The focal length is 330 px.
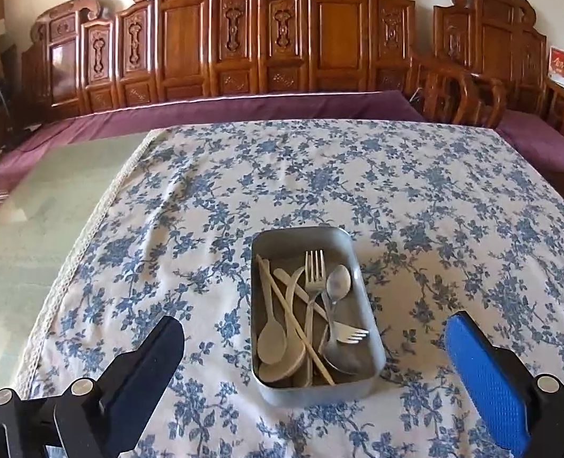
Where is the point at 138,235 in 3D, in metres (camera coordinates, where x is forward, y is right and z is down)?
(0.499, -0.236, 0.010)

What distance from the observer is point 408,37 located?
121.4cm

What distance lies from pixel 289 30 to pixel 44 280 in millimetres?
1317

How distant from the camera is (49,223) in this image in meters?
0.535

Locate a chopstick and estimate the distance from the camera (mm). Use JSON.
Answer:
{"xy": [300, 332], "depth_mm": 337}

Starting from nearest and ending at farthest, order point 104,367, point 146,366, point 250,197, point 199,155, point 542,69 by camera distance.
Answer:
point 146,366 → point 104,367 → point 250,197 → point 199,155 → point 542,69

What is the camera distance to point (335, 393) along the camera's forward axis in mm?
268

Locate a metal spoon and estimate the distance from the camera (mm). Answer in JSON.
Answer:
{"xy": [338, 284], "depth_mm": 394}

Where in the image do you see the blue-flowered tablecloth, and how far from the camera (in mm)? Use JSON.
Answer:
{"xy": [449, 209], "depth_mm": 516}

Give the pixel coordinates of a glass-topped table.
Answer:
(25, 225)

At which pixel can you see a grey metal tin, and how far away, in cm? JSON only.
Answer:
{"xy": [266, 387], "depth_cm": 25.8}

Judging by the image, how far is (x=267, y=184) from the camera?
0.591 m

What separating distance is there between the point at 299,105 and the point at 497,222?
2.977ft

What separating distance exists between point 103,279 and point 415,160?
630 mm

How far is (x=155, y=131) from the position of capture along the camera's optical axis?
0.815 metres

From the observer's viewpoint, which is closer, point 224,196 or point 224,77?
point 224,196

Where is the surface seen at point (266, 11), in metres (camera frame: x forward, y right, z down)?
(1.204, -0.090, -0.952)

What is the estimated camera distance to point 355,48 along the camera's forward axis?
1.258 meters

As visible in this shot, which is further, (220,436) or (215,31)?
(215,31)

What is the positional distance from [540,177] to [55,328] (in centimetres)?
100.5

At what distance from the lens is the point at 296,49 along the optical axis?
127.6 centimetres

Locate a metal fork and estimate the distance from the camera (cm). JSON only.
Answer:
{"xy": [315, 271], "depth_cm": 40.8}

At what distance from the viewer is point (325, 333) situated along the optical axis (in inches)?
13.89
